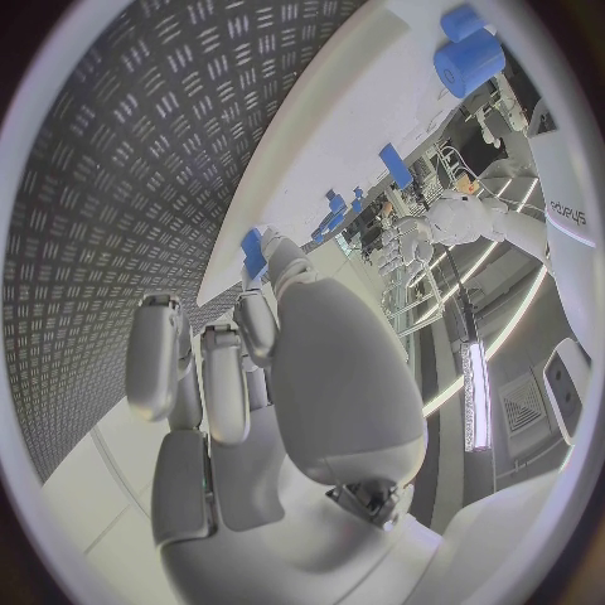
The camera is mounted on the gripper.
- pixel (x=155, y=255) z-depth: 2.8 inches
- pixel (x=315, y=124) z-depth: 2.2 inches
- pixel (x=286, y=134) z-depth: 2.4 inches
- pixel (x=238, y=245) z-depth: 4.9 inches
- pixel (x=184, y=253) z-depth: 3.6 inches
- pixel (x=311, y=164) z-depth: 3.1 inches
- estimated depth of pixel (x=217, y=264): 4.8 inches
